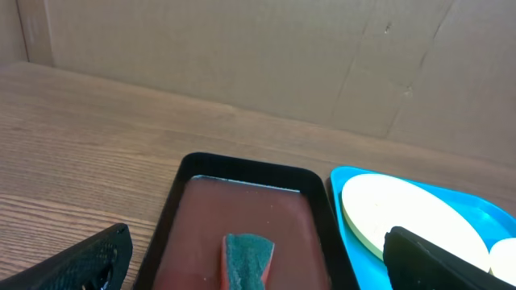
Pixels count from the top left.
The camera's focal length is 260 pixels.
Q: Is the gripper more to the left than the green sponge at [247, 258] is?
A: no
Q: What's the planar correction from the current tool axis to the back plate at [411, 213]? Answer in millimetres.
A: right: 227 mm; down: 191 mm
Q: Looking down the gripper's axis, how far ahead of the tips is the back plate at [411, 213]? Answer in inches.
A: 9.2 in
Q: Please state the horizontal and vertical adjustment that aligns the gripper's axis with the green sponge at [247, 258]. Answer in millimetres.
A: left: 11 mm; down: 132 mm
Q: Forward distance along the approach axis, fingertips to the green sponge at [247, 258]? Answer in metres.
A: 0.104 m
